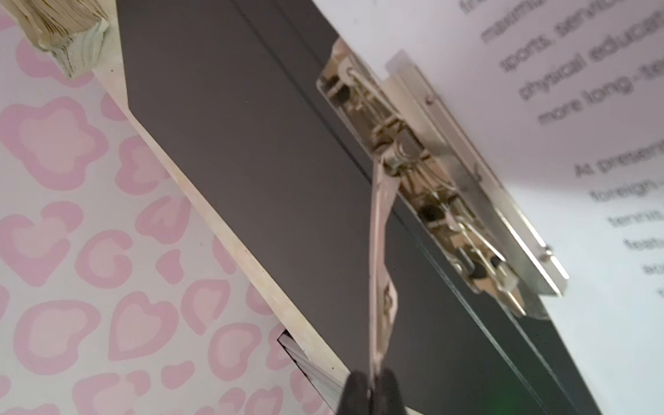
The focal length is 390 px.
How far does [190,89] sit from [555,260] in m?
0.190

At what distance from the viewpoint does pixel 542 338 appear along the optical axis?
12.6 cm

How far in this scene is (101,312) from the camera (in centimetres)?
46.4

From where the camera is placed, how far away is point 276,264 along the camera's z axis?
316 millimetres

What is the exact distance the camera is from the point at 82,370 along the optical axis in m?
0.461

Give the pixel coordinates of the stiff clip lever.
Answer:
(380, 255)

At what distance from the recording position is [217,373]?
541mm

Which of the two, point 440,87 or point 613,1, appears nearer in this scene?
point 613,1

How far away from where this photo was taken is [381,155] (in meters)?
0.100

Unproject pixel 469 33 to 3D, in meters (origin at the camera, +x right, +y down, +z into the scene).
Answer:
(0.027, -0.032, 0.071)

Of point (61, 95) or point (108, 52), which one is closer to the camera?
point (108, 52)

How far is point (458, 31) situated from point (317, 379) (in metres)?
0.541

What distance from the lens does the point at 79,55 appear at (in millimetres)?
273

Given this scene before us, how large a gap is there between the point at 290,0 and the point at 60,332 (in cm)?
46.2

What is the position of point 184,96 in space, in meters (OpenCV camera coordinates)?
(-0.082, -0.060, 0.224)

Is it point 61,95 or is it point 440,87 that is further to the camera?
point 61,95

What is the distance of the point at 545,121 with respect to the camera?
7.1 cm
